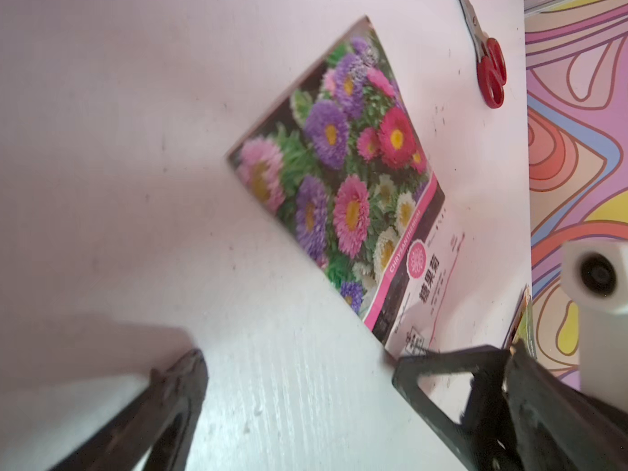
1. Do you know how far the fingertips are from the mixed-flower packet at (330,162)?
79 mm
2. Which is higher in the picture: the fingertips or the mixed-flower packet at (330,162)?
the mixed-flower packet at (330,162)
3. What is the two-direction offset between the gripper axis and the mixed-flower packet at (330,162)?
left 10 mm / up 37 mm
